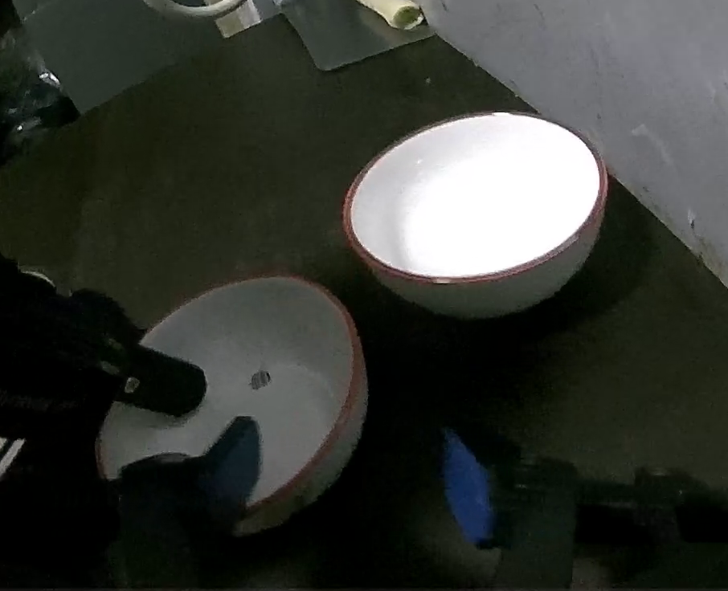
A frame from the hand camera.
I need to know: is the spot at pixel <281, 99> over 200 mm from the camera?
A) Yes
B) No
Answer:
A
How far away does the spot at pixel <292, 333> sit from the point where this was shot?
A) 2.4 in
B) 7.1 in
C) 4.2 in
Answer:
B
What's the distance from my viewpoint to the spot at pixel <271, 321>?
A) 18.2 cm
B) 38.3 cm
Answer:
A
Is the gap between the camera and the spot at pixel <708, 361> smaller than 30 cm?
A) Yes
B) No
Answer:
A
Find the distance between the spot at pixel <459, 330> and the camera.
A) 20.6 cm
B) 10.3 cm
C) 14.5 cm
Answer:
A
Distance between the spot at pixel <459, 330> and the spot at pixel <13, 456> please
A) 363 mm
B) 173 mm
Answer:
B
